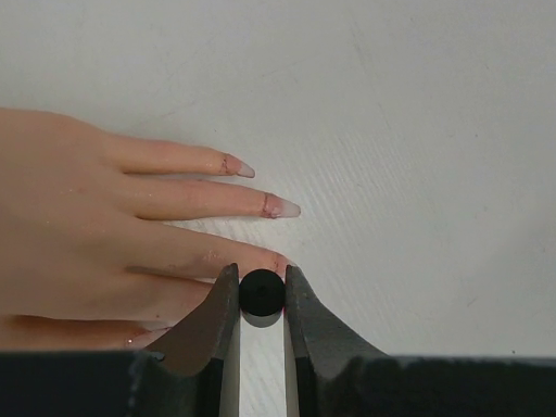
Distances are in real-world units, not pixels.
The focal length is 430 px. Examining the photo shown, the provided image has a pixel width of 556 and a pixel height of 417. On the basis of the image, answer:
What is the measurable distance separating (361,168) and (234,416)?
0.17 metres

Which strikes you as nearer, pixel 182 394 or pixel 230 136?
pixel 182 394

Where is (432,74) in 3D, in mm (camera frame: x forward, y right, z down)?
(271, 97, -84)

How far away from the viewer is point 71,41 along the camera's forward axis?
175 millimetres

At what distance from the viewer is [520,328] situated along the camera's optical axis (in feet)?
0.94

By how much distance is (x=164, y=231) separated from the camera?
0.15 metres

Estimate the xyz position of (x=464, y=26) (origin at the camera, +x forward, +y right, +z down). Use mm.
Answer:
(289, 124, -121)

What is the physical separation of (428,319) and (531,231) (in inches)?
4.54

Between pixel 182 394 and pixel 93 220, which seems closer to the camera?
pixel 182 394

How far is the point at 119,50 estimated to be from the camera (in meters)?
0.18

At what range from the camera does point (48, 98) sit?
16.9cm

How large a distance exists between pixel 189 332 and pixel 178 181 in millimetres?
88

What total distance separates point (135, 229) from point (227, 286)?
0.156 feet

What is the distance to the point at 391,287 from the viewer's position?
23.9 cm

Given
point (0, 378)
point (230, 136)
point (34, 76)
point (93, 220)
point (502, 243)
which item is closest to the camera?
point (0, 378)

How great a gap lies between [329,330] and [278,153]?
13.6cm

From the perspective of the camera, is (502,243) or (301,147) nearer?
(301,147)

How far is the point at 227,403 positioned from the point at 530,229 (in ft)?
0.96

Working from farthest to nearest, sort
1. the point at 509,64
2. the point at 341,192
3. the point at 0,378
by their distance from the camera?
the point at 509,64, the point at 341,192, the point at 0,378

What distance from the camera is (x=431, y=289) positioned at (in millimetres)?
252

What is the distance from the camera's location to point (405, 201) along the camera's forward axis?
0.25 metres

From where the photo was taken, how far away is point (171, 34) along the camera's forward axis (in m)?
0.20

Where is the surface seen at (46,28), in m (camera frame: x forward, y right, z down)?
(0.171, -0.093, -0.072)
